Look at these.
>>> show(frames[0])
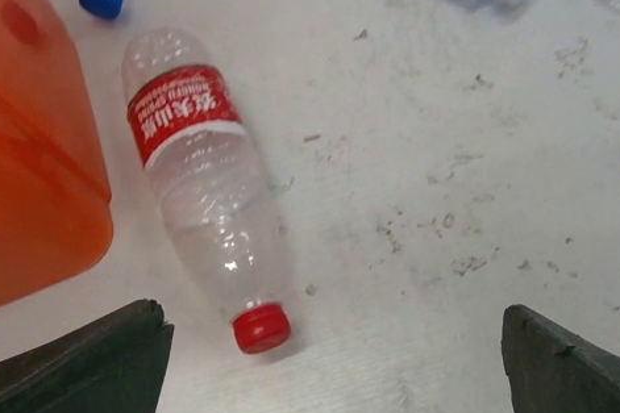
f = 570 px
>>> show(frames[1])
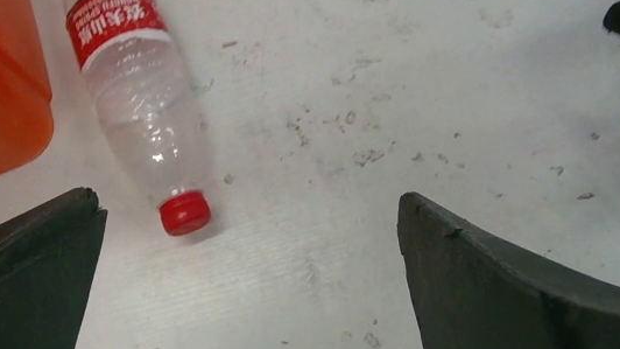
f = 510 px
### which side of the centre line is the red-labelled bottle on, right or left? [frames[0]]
left

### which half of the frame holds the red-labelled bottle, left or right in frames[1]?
left

